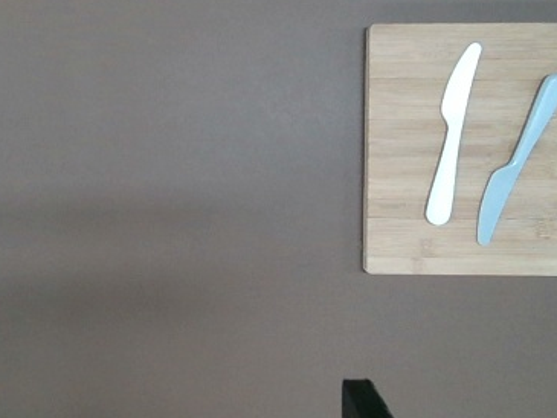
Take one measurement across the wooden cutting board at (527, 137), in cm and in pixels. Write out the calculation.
True span ≈ 23.5 cm
Endpoints: (527, 25), (527, 273)
Span in the image = 273 − 25 = 248 px
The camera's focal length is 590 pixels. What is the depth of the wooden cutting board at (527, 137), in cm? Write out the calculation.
Distance = focal length × true span ÷ span in the image = 590 × 23.5 ÷ 248 = 55.9 cm
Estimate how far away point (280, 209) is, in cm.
58.1
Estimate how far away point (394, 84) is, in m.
0.556
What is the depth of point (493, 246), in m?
0.560
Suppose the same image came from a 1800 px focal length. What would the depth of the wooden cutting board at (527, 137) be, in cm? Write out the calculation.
Distance = focal length × true span ÷ span in the image = 1800 × 23.5 ÷ 248 = 170.6 cm
